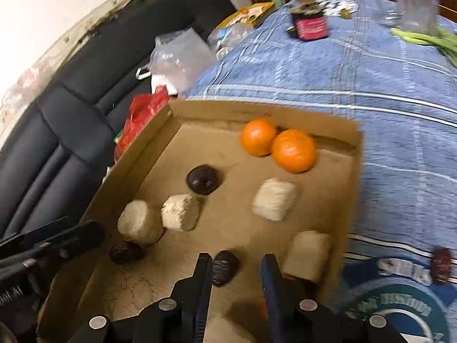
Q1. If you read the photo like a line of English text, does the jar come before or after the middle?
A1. after

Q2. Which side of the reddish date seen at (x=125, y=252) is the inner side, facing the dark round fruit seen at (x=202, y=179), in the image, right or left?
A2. right

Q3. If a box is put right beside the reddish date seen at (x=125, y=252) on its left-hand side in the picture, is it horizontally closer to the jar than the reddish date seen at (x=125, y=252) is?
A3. no

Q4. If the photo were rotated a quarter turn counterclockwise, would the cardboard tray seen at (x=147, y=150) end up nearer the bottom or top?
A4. bottom

